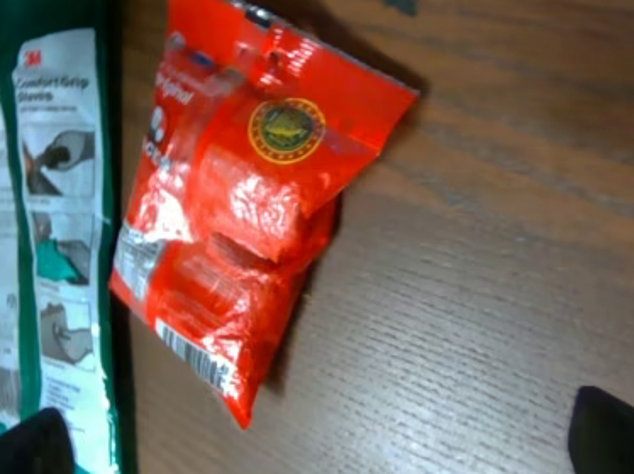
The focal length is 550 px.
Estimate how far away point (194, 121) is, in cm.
21.8
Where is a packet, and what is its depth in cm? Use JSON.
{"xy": [275, 114], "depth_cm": 20.9}
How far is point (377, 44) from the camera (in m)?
0.215
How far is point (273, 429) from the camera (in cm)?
25.8
